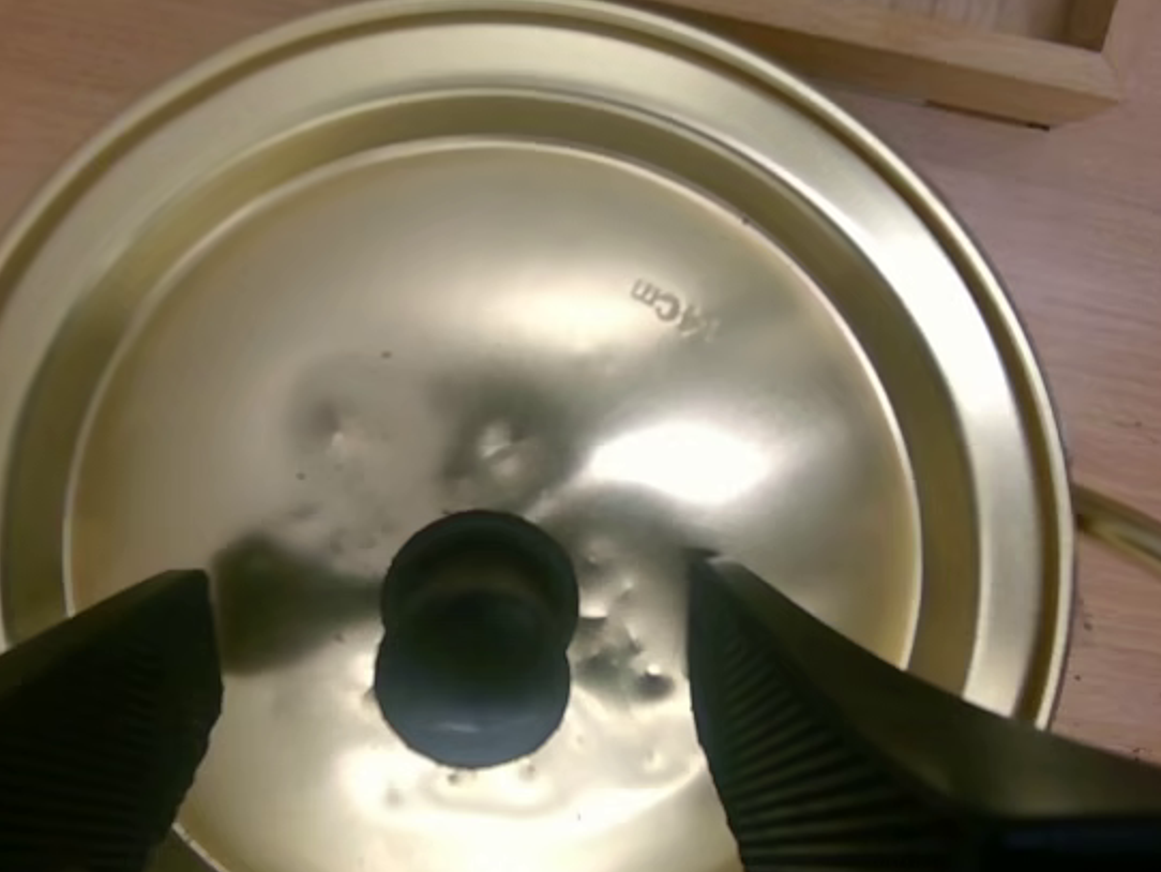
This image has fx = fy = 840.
> Set the gripper width for the black knob: how wide is it? (in cm)
2.3 centimetres.
> From this vantage point, how far off is the black knob? (in cm)
9.8 centimetres.
